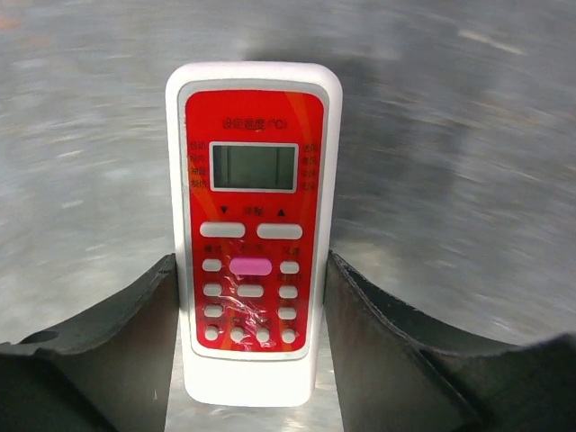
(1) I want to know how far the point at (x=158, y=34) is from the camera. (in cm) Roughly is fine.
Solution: Close to 15 cm.
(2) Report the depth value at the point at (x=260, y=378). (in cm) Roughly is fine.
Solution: Maybe 15 cm.
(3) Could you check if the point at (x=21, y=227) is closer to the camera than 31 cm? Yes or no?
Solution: yes
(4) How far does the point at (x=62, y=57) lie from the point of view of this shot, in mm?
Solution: Around 165 mm.
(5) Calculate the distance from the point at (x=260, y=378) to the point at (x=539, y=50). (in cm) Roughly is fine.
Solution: approx 14 cm
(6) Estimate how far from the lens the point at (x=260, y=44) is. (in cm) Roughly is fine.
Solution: It's roughly 14 cm from the lens.
